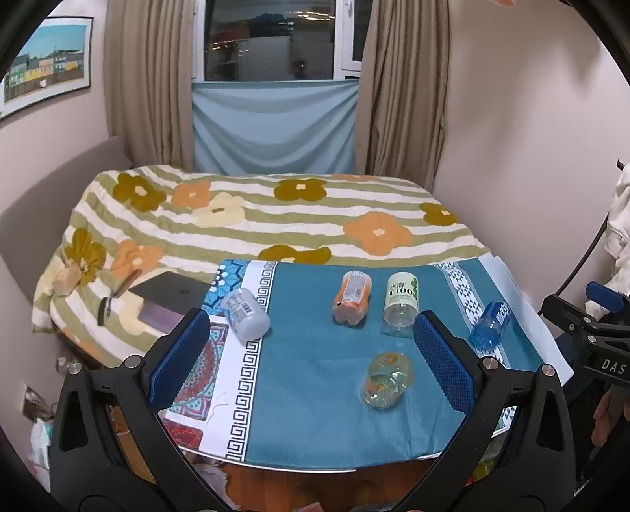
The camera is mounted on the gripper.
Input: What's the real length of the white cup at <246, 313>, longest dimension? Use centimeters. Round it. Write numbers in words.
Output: nine centimetres
